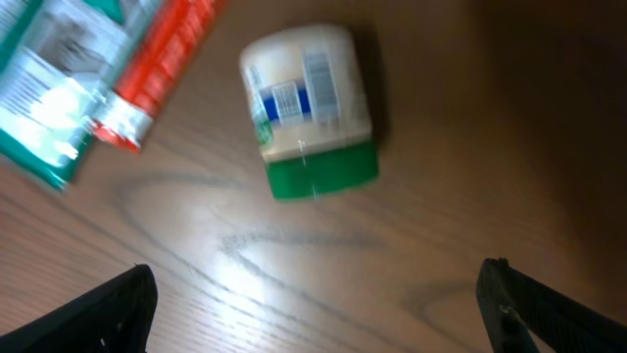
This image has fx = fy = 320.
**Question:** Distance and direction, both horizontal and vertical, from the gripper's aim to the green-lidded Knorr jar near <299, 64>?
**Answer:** 0.7 cm to the left, 5.5 cm up.

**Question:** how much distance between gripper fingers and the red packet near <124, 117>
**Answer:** About 19.5 cm.

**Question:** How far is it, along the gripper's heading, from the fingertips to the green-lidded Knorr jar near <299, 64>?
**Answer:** About 10.7 cm.

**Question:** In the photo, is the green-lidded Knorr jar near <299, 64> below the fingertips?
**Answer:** No.

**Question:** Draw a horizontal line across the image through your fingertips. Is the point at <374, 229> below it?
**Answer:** No.

